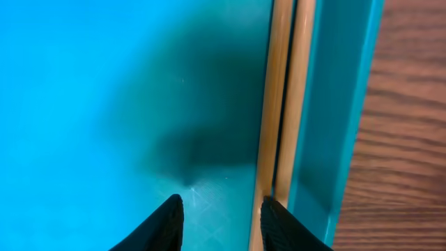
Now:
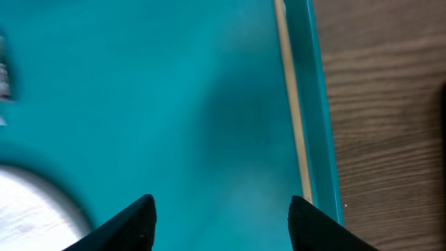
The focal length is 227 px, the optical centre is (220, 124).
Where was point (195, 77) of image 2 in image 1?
[134, 30]
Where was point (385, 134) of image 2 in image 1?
[404, 201]
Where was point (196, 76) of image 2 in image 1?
[136, 29]
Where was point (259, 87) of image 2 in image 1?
[245, 82]
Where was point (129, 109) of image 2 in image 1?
out of view
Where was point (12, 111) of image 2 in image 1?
out of view
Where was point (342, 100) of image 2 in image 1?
[365, 138]
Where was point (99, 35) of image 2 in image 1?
out of view
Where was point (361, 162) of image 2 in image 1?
[358, 232]
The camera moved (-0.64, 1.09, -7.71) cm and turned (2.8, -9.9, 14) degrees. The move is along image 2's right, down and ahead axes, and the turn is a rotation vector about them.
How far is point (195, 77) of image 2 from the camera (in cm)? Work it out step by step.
Match in image 1: (134, 30)
Lens distortion: small
Without the rotation = (134, 30) rotated by (-2.8, 9.9, -14) degrees = (160, 65)
Shift in x = 160 - 195 = -35 px
Pixels from centre = 160 - 220 = -60 px
Depth = (focal length * move right - pixels from centre * move ahead) / shift = (227 * (-0.64) - (-60) * (-7.71)) / (-35) = (-145.28 - 462.6) / (-35) = -607.88 / (-35) = 17.4 cm
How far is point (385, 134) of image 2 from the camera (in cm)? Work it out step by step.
Match in image 1: (404, 201)
Lens distortion: small
Without the rotation = (404, 201) rotated by (-2.8, 9.9, -14) degrees = (503, 167)
Shift in x = 503 - 385 = 118 px
Pixels from centre = 503 - 220 = 283 px
Depth = (focal length * move right - pixels from centre * move ahead) / shift = (227 * (-0.64) - 283 * (-7.71)) / 118 = (-145.28 - (-2181.93)) / 118 = 2036.65 / 118 = 17.3 cm
